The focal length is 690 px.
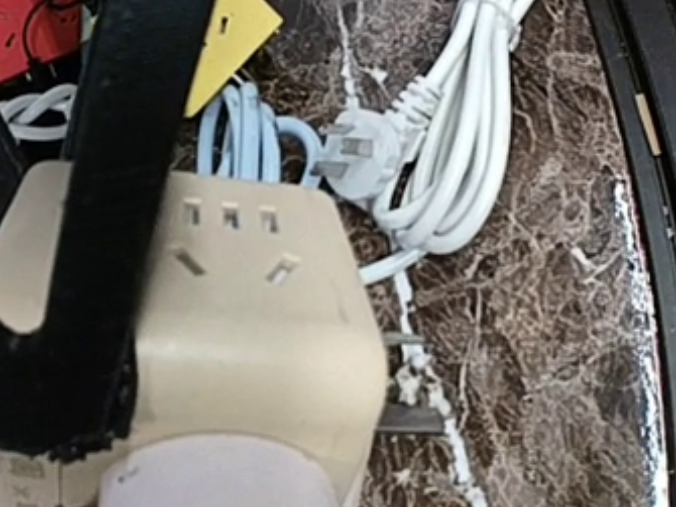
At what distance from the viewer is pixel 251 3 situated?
273mm

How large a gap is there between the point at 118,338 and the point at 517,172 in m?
0.23

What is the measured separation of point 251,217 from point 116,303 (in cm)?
4.0

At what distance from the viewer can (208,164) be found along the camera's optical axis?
288mm

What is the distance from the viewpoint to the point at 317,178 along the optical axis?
27.3cm

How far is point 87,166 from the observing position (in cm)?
6.3

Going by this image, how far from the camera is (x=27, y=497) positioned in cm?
8.8

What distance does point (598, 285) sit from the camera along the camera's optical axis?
254mm

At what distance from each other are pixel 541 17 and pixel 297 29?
0.12 meters

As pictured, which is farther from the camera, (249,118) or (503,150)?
(249,118)

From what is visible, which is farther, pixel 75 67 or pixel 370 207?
pixel 75 67

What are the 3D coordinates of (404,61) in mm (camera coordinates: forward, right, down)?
(308, 32, -87)

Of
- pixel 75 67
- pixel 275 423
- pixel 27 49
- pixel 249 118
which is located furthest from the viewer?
pixel 75 67

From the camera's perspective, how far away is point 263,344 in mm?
85

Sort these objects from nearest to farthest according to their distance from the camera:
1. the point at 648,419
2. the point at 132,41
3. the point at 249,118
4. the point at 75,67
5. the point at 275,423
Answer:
the point at 132,41 < the point at 275,423 < the point at 648,419 < the point at 249,118 < the point at 75,67

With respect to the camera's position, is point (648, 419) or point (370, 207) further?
point (370, 207)

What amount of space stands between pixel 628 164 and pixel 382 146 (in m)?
0.11

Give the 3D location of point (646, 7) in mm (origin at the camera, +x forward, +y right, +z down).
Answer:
(288, 148, -109)

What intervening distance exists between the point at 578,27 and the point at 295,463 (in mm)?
270

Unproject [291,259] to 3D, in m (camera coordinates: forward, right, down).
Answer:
(0.101, -0.007, 0.001)

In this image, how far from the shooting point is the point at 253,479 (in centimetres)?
8.0

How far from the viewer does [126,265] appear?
0.07 meters

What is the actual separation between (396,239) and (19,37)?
0.668 feet
